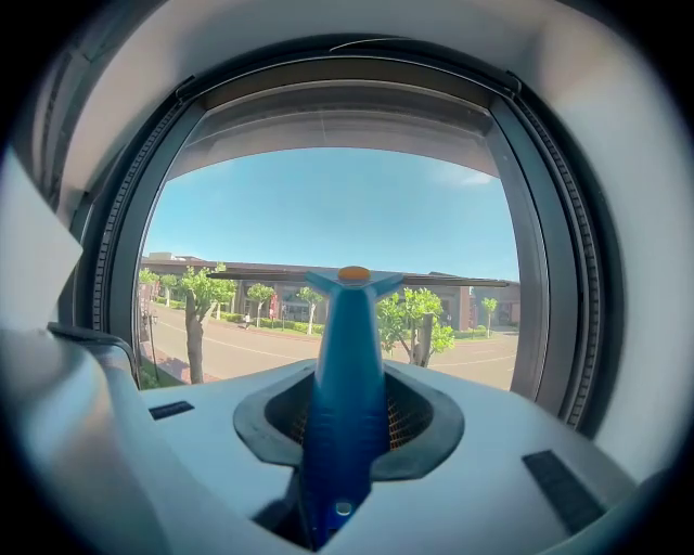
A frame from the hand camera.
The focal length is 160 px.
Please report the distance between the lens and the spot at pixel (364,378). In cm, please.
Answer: 7.0
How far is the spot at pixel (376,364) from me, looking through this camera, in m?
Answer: 0.075
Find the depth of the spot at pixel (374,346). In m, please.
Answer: 0.080
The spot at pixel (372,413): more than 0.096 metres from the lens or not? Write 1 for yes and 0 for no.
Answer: 0
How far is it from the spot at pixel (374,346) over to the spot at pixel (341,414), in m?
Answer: 0.036
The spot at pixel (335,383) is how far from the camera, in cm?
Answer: 6.9
